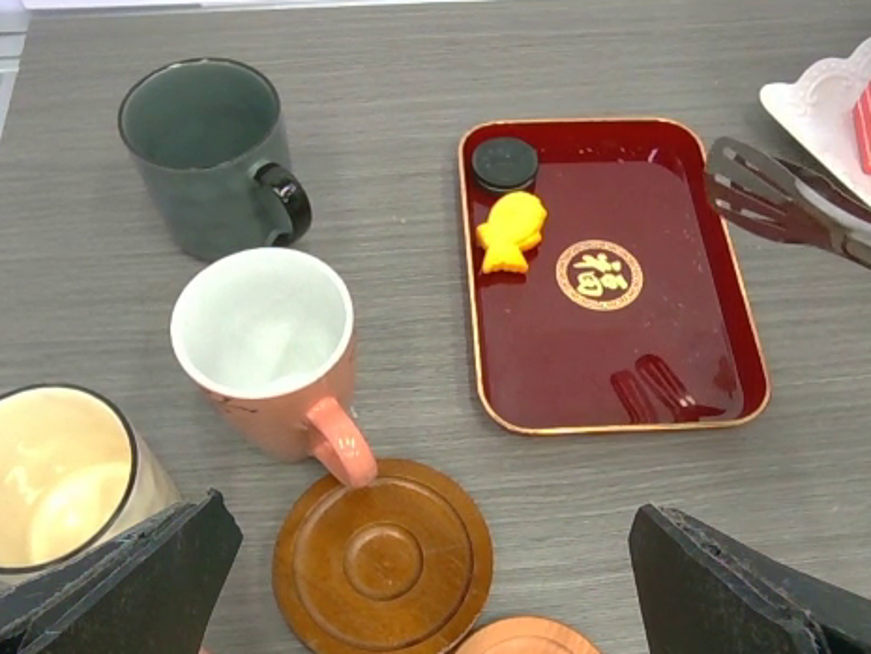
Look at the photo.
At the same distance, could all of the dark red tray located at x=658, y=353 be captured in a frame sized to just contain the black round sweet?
No.
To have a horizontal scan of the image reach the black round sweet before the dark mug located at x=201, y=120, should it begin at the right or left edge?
Right.
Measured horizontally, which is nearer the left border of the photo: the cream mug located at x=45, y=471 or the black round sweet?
The cream mug.
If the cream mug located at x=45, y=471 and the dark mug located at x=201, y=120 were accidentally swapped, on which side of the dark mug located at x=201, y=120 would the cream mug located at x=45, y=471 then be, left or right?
Right.
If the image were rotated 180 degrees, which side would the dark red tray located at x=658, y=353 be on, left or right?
Left.
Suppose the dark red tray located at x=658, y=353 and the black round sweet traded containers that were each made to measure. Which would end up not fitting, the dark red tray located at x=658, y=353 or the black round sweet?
The dark red tray.
